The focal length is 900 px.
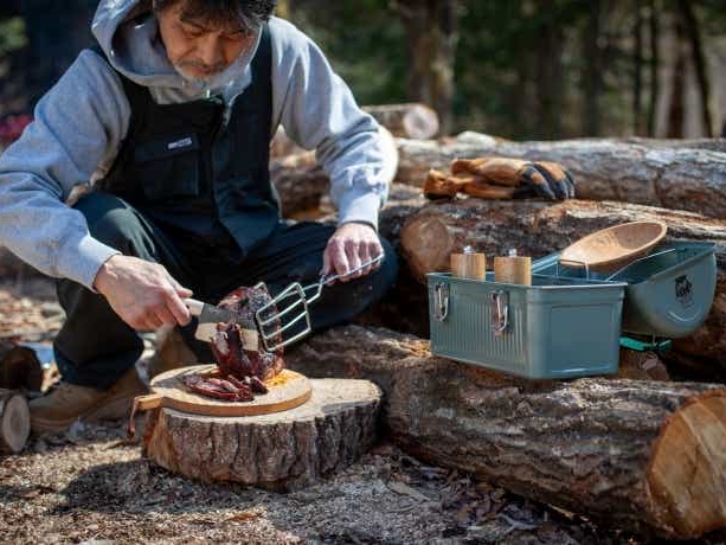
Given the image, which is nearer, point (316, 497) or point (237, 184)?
point (316, 497)

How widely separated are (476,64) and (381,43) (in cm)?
261

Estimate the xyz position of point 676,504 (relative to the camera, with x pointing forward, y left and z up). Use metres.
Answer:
(2.33, -0.82, -0.60)

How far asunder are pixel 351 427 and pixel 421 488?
1.05ft

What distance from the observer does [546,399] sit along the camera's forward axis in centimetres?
270

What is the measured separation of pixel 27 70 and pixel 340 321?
51.9 ft

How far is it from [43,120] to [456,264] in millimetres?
1662

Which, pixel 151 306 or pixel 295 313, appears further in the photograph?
pixel 295 313

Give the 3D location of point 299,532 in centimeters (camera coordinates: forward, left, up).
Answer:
(268, 19, -77)

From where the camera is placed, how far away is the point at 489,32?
18.2 metres

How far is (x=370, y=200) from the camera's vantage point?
3.74 meters

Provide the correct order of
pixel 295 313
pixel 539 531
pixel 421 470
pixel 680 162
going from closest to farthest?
pixel 539 531, pixel 421 470, pixel 295 313, pixel 680 162

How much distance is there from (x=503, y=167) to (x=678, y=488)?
2.03 metres

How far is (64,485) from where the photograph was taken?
3.19 meters

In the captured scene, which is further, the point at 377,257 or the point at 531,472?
the point at 377,257

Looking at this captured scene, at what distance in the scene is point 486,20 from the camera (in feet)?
58.5

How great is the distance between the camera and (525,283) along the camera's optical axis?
2763mm

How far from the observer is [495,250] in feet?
12.8

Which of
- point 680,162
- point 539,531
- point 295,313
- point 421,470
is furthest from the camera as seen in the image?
point 680,162

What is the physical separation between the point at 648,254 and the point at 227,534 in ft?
5.51

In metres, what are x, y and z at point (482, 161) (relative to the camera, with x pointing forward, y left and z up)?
(4.19, -0.56, 0.52)

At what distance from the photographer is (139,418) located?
3.95m

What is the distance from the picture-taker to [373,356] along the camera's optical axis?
353 centimetres
